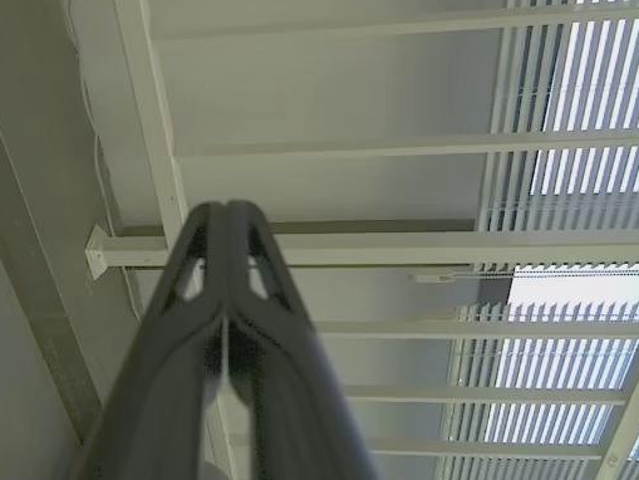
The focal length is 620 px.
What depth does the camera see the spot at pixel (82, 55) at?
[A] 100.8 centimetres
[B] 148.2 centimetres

A

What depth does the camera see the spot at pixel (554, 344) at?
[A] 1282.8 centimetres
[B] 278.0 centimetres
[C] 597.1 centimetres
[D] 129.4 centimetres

D

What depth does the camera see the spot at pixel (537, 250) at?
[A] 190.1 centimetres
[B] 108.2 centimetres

B

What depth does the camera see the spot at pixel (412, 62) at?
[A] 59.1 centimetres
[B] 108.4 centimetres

B

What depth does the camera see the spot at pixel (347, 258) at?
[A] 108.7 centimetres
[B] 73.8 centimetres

A

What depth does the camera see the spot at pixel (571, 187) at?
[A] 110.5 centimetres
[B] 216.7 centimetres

A

